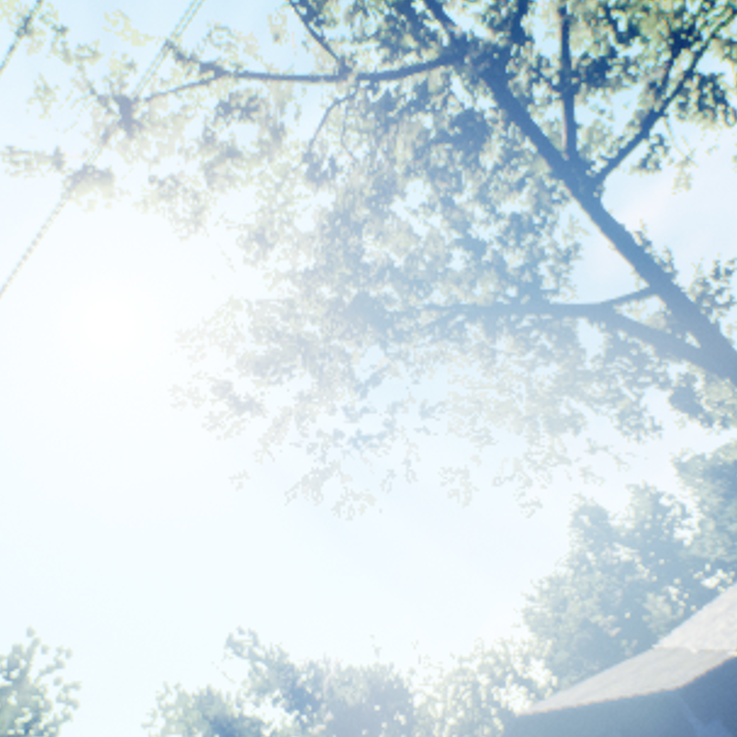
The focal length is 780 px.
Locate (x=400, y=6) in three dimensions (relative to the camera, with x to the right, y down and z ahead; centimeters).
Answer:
(60, -704, 1645)

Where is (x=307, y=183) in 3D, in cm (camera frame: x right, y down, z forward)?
(-145, -421, 1891)

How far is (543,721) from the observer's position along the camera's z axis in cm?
2495

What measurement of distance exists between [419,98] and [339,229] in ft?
11.3

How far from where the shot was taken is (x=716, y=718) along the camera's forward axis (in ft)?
85.0

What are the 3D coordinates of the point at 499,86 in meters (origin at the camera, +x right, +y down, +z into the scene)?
(2.64, -5.60, 16.72)

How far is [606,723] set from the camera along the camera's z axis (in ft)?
76.9

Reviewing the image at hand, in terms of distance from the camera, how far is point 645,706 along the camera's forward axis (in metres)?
22.6

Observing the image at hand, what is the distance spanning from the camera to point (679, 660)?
2649 cm

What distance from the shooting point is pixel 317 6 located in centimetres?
1502

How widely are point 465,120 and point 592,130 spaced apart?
492 centimetres

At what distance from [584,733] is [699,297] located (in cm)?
1431

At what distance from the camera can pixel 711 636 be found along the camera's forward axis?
1090 inches

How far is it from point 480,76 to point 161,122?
6.94m

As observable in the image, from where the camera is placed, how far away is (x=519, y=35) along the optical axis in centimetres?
1491

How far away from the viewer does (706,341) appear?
16337mm
